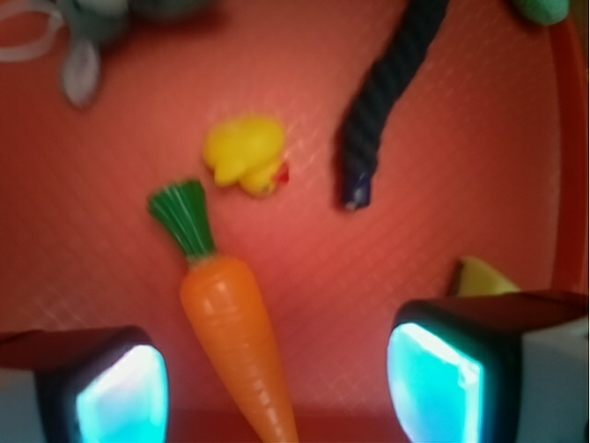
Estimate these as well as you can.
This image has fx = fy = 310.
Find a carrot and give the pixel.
(235, 323)
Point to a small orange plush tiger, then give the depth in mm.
not in view
